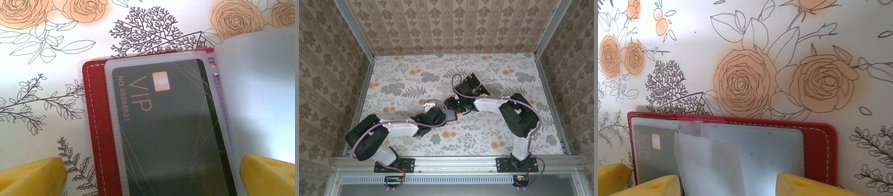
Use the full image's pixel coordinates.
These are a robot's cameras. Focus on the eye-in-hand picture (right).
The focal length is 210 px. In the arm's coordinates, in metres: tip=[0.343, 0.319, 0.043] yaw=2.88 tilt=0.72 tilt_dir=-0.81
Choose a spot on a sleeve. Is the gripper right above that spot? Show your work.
Sleeve: at (653, 147)
Spot straight below the gripper: (752, 167)
Gap right in the picture ≈ -0.078 m
Gap up in the picture ≈ 0.001 m
Picture right, in the arm's axes = (cos(yaw), sin(yaw)) = (cos(2.88), sin(2.88)) = (-0.966, 0.259)
Picture up, in the arm's axes = (-sin(yaw), cos(yaw)) = (-0.259, -0.966)
Move = gap right × picture right + gap up × picture up = -0.078 × (-0.966, 0.259) + 0.001 × (-0.259, -0.966) = (0.075, -0.021) m
New position = tip + move = (0.343, 0.319) + (0.075, -0.021) = (0.418, 0.298) m
Length of the move = √(0.075² + (-0.021)²) = 0.078 m
Lined up (within 0.02 m)? 0.078 ≥ 0.02, so no
